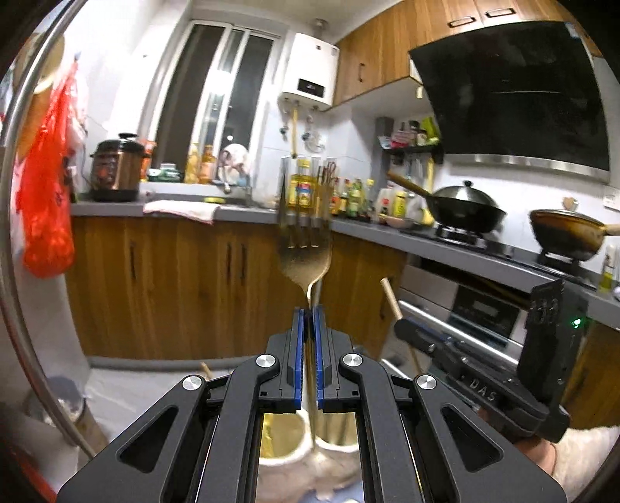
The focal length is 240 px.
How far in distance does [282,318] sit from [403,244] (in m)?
0.695

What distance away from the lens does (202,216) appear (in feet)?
2.660

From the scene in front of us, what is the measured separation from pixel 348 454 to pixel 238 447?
212mm

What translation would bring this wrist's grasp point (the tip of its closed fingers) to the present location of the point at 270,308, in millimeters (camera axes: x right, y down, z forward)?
(-186, 212, 949)

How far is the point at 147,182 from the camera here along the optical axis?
3.730ft

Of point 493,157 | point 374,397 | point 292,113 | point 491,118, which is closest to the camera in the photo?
point 374,397

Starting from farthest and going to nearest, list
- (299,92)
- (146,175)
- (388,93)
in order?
1. (299,92)
2. (146,175)
3. (388,93)

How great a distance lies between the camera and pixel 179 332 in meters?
0.901

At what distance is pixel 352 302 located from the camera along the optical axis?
3.046ft

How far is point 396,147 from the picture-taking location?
4.088ft

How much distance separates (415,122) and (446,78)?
0.398 meters

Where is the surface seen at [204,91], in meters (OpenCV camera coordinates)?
(-0.743, -1.150, 1.250)

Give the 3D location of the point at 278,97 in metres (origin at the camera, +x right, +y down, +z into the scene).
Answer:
(-0.212, -1.048, 1.317)

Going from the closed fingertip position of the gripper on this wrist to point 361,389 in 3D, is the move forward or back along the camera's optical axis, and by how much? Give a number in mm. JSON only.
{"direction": "back", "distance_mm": 63}

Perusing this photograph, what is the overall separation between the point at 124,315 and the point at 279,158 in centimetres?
128.5

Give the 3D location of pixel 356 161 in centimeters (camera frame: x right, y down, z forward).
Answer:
(29.7, -61.2, 144.8)

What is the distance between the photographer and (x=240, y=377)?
6.9 cm

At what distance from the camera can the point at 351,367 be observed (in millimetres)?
76

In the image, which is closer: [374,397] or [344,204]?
[374,397]

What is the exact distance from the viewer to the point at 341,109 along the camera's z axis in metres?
1.405

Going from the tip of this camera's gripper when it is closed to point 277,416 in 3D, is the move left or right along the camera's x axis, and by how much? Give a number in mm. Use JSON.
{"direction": "left", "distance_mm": 32}

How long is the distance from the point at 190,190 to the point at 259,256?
27.61 inches

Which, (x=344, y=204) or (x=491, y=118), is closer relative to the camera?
(x=491, y=118)

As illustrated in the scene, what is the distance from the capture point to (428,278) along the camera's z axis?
0.617 m

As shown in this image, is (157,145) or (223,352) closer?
(223,352)

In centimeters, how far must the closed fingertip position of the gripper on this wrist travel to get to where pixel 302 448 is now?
12.2

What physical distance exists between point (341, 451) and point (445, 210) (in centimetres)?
82.9
